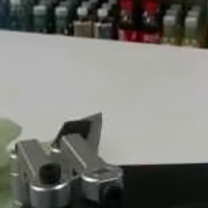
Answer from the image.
Q1. How much extra distance from the camera does the surface at 42,10 have compared with the surface at 102,63 in centimetres? Reply in plain English.
A1. Around 96.9cm, I think.

Q2. How much extra distance from the camera does the surface at 173,14 have compared with the surface at 131,132 in centimetres? Reply in plain English.
A2. Around 102.1cm, I think.

Q3. How much extra distance from the camera does the surface at 20,6 have compared with the surface at 188,75 in centimetres? Reply in plain English.
A3. Around 101.1cm, I think.

Q4. How far is the surface at 113,49 from me, looking through this camera in centimetres? Reply in plain English.
A4. That's 56.1cm.

Q5. How far are the surface at 20,6 and the surface at 102,63 from each other in centimetres? Reply in plain English.
A5. Close to 104.8cm.

